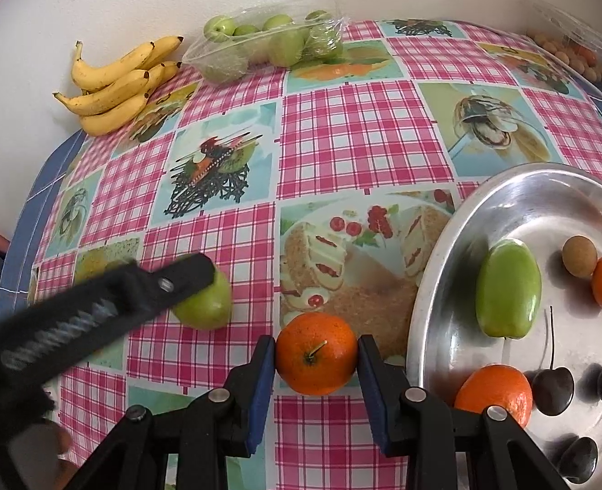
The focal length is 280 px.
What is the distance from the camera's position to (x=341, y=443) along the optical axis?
4.60 inches

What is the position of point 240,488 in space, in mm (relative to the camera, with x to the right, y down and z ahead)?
(-38, 141, 114)

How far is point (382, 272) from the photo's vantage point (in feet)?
0.498

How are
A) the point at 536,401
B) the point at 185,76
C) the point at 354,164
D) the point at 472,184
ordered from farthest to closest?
the point at 185,76
the point at 354,164
the point at 472,184
the point at 536,401

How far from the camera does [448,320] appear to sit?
12.0 cm

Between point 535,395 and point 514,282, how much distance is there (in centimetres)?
6.3

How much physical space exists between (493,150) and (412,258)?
0.384ft

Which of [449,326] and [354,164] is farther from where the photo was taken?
[354,164]

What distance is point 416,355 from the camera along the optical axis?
10.0 centimetres

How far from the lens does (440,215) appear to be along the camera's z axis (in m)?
0.156

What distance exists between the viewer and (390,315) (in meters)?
0.141

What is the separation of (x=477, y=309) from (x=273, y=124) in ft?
0.689

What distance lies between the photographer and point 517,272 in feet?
0.333

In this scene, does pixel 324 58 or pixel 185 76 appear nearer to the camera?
pixel 324 58

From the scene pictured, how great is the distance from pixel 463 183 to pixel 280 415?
18.4 centimetres

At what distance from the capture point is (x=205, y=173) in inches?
8.89

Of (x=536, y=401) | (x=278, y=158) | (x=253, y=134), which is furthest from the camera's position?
(x=253, y=134)

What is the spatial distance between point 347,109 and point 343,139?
0.120ft

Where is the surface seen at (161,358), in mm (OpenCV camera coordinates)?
(-98, 76, 164)

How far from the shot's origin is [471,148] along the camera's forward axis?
17.1 cm

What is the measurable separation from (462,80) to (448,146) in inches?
4.10

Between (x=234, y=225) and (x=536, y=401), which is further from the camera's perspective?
(x=234, y=225)

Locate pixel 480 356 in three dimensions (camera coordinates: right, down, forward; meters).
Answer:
(0.095, 0.056, 0.116)
